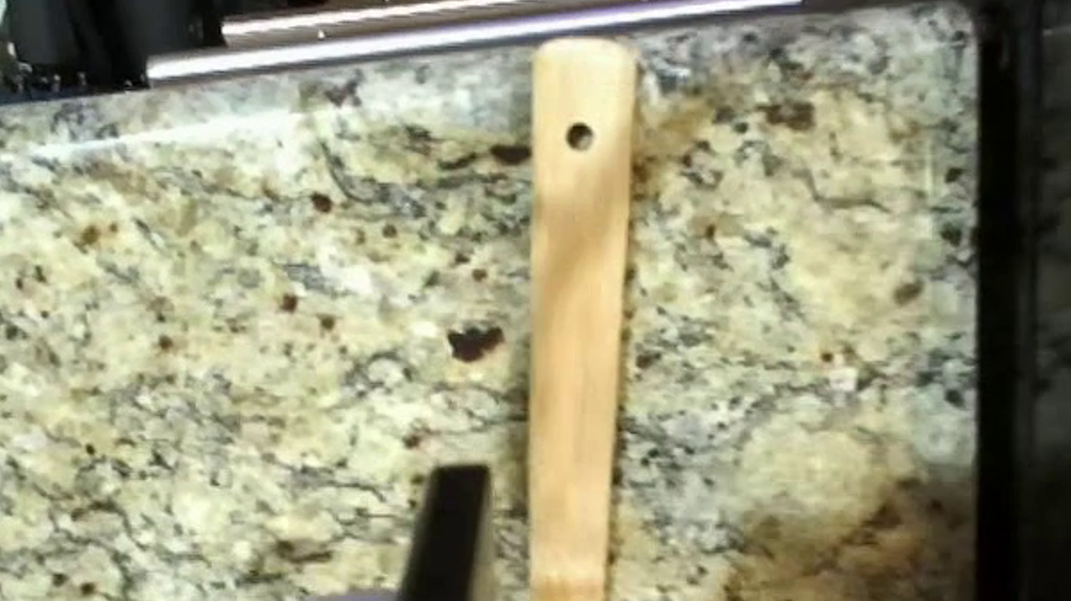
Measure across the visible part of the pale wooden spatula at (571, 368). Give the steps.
Physical size ~ 2.3 cm
Endpoints: (531, 367), (620, 371)
Size in the image = sqrt((620 - 531)**2 + (371 - 367)**2) = 89 px
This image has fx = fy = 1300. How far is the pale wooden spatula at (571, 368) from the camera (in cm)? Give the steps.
Distance from the camera = focal length * physical size / size in the image = 1300 * 2.3 / 89 = 33.6 cm
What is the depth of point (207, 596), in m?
0.354
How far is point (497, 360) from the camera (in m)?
0.337
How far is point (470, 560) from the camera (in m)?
0.132
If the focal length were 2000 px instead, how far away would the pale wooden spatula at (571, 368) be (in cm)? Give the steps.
Distance from the camera = focal length * physical size / size in the image = 2000 * 2.3 / 89 = 51.7 cm
